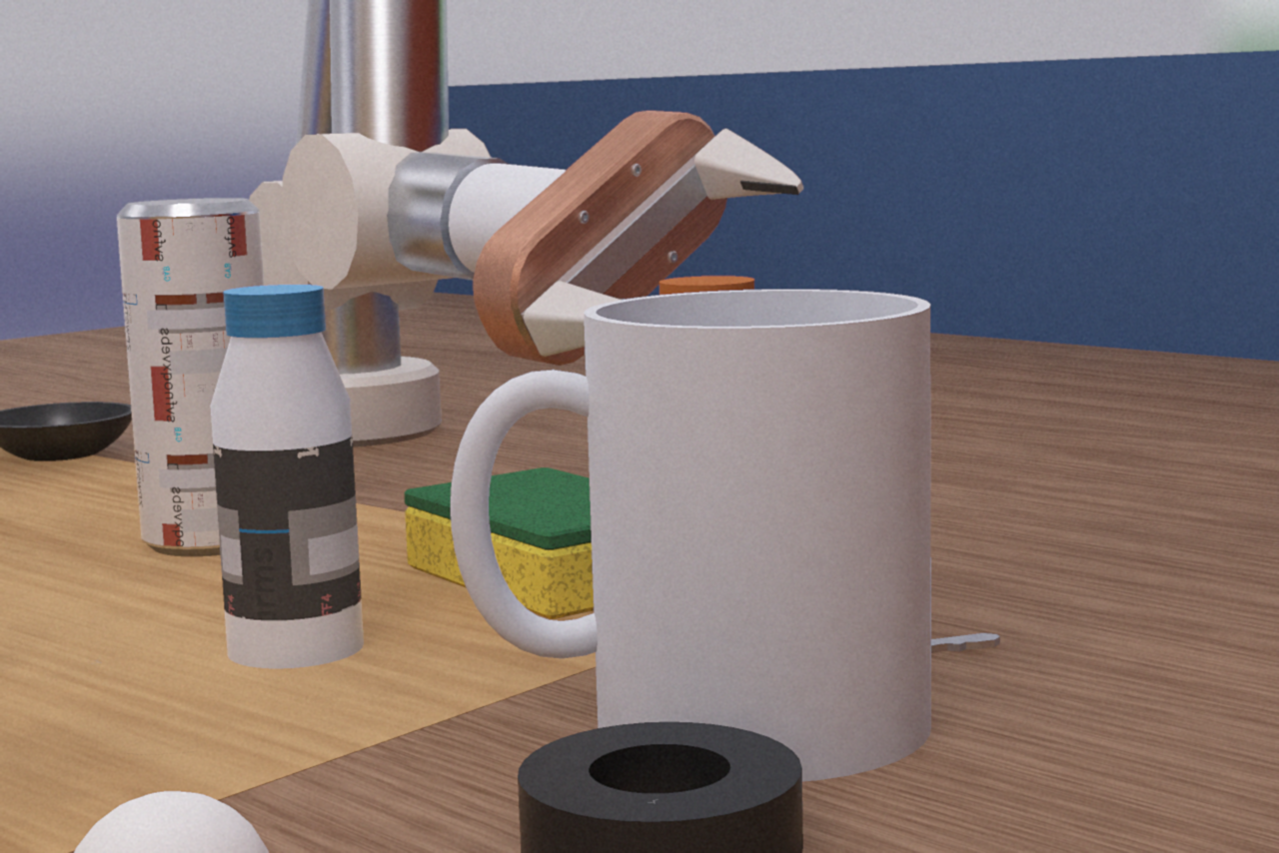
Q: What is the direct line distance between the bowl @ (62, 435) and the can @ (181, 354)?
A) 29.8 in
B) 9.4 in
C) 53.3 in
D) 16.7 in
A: B
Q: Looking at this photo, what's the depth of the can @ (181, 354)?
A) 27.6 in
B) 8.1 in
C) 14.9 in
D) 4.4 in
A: A
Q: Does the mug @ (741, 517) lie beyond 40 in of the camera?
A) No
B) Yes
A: A
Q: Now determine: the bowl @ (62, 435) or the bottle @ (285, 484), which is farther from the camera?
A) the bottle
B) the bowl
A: B
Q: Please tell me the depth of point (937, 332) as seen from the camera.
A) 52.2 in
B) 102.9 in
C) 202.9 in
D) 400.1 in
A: A
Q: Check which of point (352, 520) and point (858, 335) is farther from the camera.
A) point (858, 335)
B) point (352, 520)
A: B
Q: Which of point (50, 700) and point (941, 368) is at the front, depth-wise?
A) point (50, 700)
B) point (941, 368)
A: A
